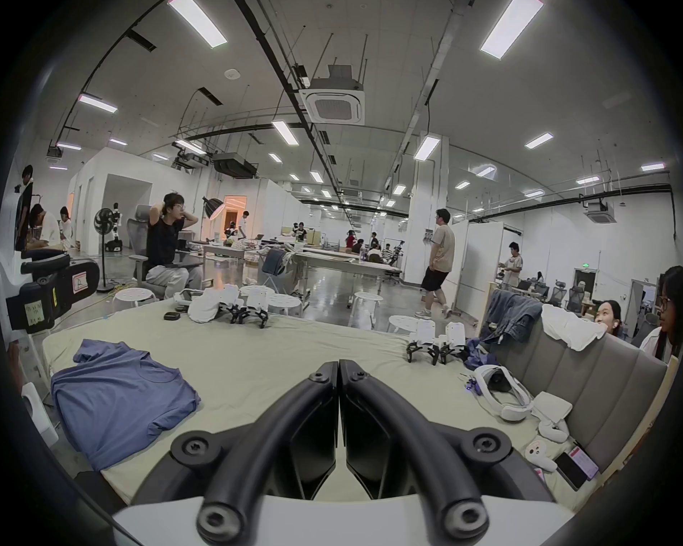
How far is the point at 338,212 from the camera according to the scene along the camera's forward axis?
7527 mm

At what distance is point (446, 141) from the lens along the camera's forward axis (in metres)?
5.222

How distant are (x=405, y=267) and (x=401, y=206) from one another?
2768 mm

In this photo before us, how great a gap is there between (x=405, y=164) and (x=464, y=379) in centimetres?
731.0

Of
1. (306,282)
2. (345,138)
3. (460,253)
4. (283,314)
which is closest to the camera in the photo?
(283,314)

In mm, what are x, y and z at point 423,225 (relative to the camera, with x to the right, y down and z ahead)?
(2496, -1443, 5832)

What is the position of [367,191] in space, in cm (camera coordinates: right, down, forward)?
(103.2, -326.6, 772.1)

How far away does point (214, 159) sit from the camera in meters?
5.372

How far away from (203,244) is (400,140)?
21.461 ft

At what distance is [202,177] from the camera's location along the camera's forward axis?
19.740ft

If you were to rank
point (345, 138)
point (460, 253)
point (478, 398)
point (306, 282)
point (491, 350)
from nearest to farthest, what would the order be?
1. point (478, 398)
2. point (491, 350)
3. point (306, 282)
4. point (460, 253)
5. point (345, 138)

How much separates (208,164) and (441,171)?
8.260m

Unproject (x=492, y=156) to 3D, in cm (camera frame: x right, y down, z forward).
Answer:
(531.8, -412.3, 510.4)

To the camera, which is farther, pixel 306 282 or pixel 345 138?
pixel 345 138

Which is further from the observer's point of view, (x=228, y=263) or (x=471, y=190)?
(x=471, y=190)

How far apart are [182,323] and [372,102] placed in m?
6.332

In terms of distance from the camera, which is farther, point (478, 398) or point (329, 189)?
point (329, 189)

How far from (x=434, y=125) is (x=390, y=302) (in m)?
5.431

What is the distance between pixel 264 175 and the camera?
23.561 feet

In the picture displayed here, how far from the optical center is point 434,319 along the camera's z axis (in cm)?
306.4

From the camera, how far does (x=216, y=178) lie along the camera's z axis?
6.444 meters

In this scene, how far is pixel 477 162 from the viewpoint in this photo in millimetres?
5596

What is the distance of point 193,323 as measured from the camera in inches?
31.97
